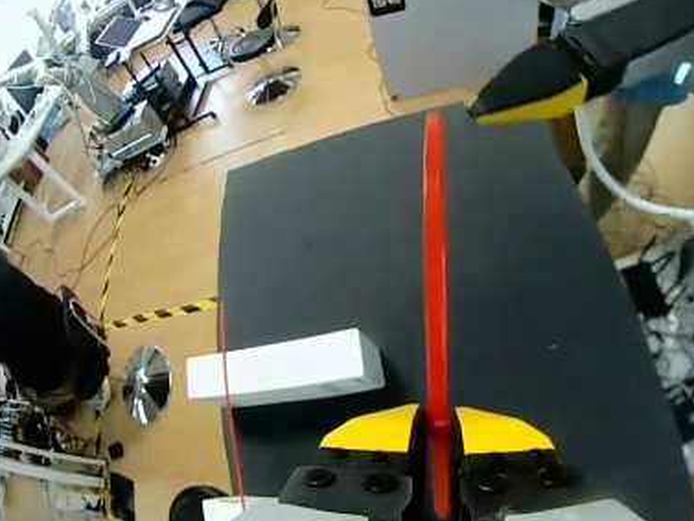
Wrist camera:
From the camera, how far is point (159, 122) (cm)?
Along the camera's viewing axis, point (159, 122) is 236.3 centimeters out.
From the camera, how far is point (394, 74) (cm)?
Along the camera's viewing axis, point (394, 74) is 174.8 centimeters out.
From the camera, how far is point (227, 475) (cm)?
Along the camera's viewing axis, point (227, 475) is 135.4 centimeters out.
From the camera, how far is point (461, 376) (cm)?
Along the camera's viewing axis, point (461, 376) is 52.3 centimeters out.
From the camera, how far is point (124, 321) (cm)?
Along the camera's viewing axis, point (124, 321) is 187.9 centimeters out.
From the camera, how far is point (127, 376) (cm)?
Along the camera's viewing axis, point (127, 376) is 156.2 centimeters out.
